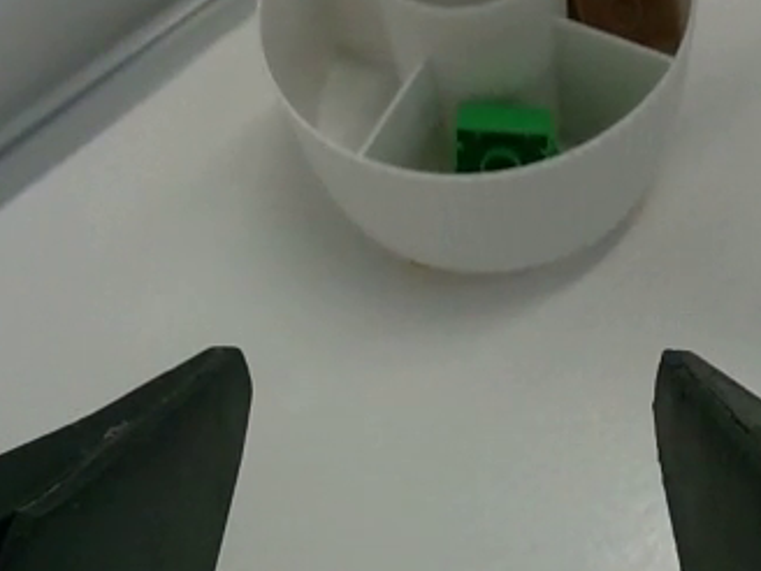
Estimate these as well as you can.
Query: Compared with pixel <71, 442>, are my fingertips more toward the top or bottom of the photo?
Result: top
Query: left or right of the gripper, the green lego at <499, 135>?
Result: right
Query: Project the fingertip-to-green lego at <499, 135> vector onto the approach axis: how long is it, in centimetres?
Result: 13.4 cm
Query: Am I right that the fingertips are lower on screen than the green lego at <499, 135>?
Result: yes
